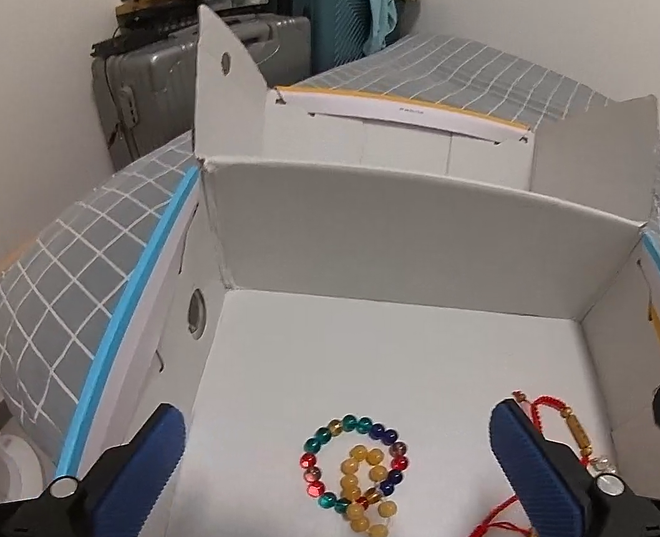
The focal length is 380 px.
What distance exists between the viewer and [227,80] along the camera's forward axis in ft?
0.885

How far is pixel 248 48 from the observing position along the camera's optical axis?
2.188ft

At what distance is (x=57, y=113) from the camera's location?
0.600m

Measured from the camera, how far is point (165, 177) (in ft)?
1.370

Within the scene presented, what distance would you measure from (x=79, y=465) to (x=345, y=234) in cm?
21.0

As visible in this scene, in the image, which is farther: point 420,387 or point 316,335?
point 316,335

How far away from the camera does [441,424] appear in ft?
0.775

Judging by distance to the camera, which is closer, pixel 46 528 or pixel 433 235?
pixel 46 528

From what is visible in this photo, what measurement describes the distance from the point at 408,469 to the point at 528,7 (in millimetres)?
1243

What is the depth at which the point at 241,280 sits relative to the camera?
30.1cm

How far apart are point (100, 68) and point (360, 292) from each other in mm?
687

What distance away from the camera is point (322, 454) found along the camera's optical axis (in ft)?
0.716

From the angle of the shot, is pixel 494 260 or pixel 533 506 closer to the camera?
pixel 533 506

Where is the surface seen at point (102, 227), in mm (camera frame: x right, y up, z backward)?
(-238, 48, -351)

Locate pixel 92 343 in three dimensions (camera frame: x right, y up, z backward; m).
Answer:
(-0.192, -0.056, -0.262)

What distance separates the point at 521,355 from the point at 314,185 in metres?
0.208

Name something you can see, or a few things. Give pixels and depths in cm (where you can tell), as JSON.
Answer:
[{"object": "open white cardboard box", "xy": [402, 243], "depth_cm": 26.5}, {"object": "yellow bead bracelet", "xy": [364, 487]}, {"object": "multicoloured bead bracelet", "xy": [336, 446]}]

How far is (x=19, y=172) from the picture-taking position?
0.578m
